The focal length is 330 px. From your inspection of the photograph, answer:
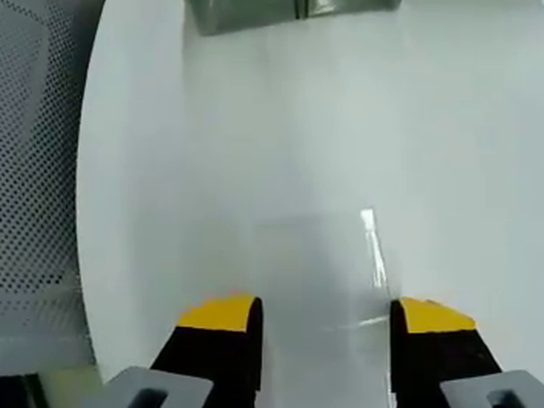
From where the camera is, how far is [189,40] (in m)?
0.160

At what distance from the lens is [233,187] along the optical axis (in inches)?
5.55

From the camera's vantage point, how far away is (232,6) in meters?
0.135

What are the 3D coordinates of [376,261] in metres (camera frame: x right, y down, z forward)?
(0.042, 0.024, 0.126)

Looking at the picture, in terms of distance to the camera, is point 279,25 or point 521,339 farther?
point 279,25

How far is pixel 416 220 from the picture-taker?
0.126 m

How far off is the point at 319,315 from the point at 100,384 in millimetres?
125

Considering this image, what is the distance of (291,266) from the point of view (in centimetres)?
13.2

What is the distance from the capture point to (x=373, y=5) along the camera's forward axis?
0.141 meters

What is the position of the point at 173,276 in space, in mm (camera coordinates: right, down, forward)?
(-44, 33, 139)

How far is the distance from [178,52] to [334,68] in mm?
86

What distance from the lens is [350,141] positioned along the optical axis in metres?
0.136

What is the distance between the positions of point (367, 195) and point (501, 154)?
0.071m

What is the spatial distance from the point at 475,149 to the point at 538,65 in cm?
7.9

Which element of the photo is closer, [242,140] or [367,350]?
[367,350]

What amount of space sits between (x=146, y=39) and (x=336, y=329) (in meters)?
0.183

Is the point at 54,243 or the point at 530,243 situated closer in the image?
the point at 530,243

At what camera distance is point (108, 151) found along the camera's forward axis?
0.509 feet

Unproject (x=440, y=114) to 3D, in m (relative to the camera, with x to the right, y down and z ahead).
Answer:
(0.078, -0.041, 0.132)

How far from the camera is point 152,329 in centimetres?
13.6

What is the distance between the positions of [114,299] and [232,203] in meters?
0.078
